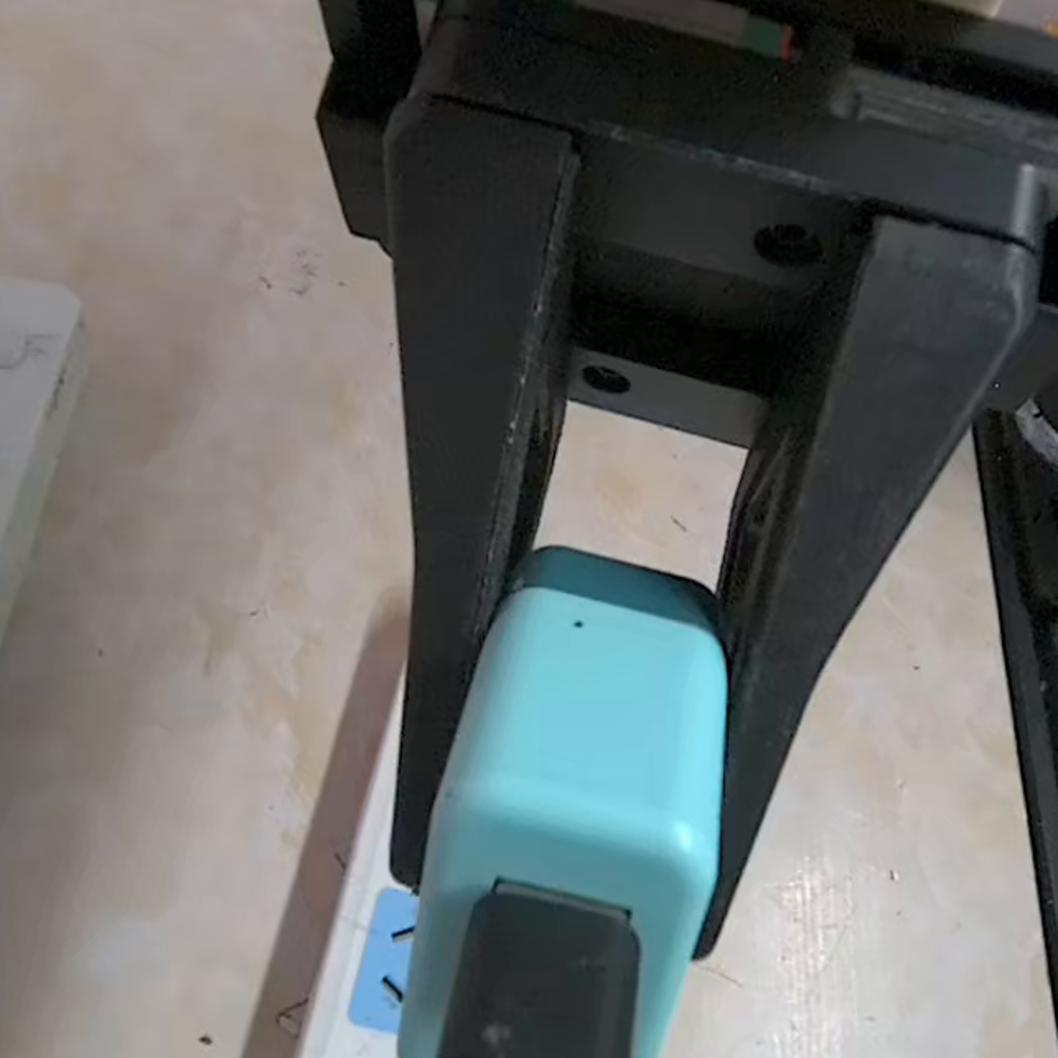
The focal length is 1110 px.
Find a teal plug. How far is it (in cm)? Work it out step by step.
Pixel: (585, 752)
Edges: (436, 808), (717, 864)
Size in pixels = √((717 - 436)² + (864 - 808)²) = 287 px
Actual size ≈ 2.5 cm
Distance = focal length · actual size / size in pixels = 1110 · 2.5 / 287 = 9.7 cm
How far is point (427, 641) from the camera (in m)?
0.119
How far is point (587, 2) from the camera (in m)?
0.123
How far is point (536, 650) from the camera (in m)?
0.112
